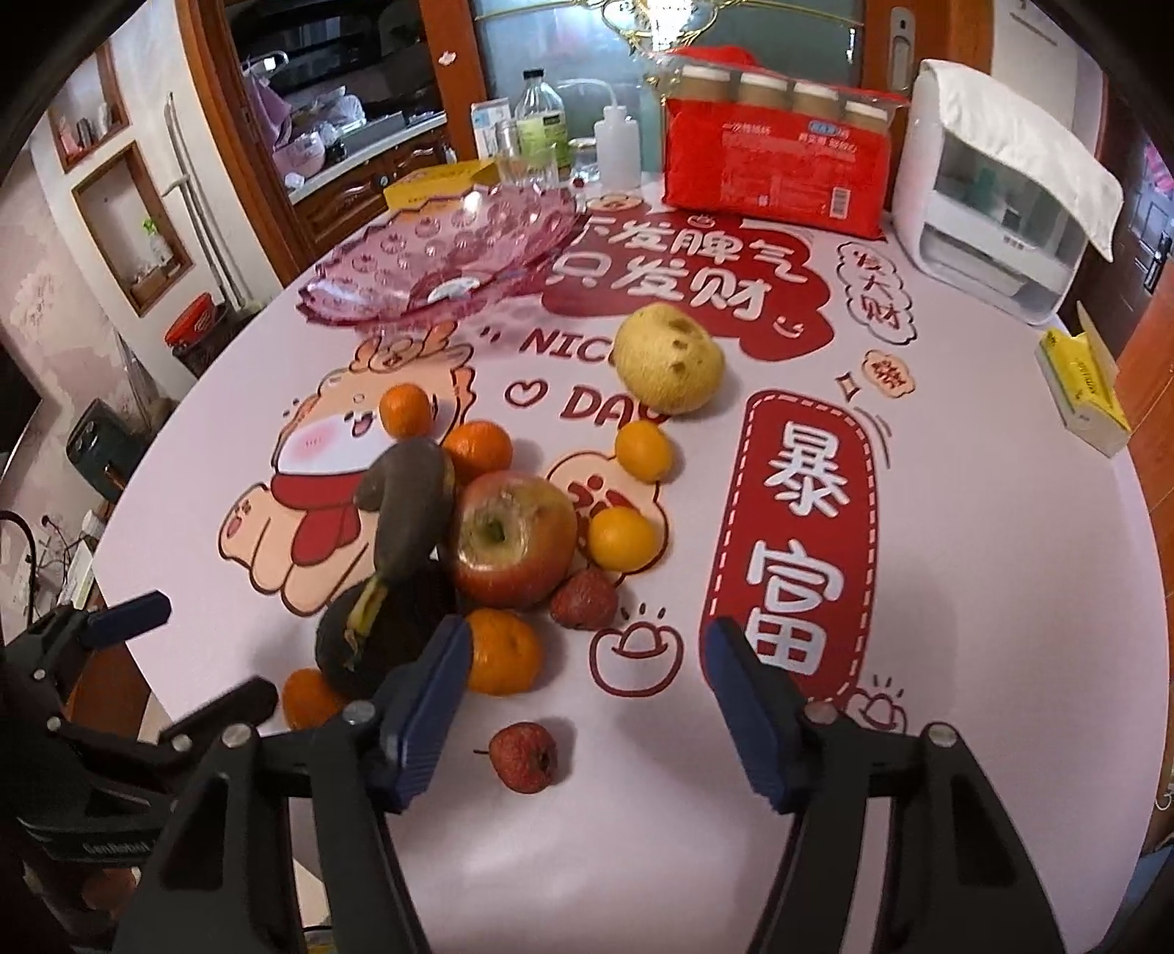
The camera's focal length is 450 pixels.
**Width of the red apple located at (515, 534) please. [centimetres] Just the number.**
5.4

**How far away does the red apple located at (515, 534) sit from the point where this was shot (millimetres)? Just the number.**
188

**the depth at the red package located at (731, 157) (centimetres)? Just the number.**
38.1

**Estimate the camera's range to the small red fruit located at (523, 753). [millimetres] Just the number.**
165

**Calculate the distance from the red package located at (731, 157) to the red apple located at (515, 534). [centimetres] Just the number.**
49.5

